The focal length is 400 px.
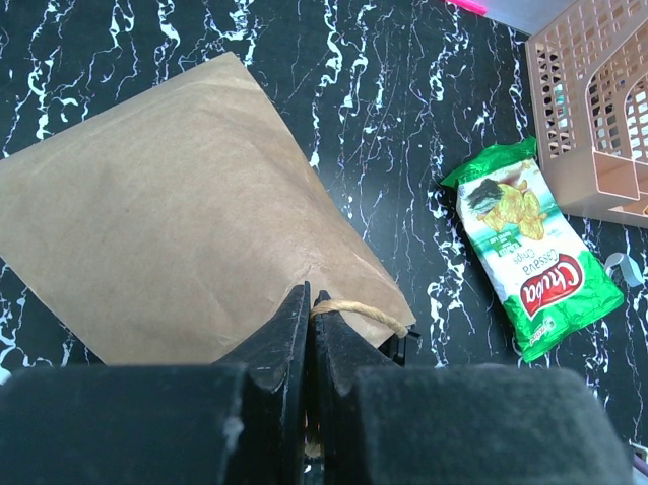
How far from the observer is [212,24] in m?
0.510

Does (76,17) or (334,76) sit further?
(334,76)

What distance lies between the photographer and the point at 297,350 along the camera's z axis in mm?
89

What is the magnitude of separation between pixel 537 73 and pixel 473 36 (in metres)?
0.129

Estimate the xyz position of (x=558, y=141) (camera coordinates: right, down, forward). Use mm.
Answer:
(370, -160, 631)

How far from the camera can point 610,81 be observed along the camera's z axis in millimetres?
648

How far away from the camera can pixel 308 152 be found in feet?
1.695

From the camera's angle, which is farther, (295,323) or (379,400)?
(295,323)

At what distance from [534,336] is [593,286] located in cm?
12.8

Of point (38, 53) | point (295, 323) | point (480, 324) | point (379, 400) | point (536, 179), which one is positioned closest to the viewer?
point (379, 400)

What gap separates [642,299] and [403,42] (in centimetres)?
57.5

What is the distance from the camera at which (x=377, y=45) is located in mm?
594

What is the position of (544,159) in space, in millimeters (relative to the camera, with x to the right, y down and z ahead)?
(357, -134, 646)

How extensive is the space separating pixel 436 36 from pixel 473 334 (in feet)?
1.538

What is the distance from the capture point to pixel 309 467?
1.414 feet

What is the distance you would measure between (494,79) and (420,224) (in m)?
0.310

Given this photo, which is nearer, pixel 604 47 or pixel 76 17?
pixel 76 17

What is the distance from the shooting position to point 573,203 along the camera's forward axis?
0.599 metres

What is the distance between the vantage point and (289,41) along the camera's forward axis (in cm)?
54.5

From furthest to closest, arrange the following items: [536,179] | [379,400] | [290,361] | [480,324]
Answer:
[536,179] → [480,324] → [290,361] → [379,400]

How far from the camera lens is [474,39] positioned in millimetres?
669

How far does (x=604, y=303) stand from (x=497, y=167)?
0.817ft

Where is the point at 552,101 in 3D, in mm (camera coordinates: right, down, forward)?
(371, -229, 648)
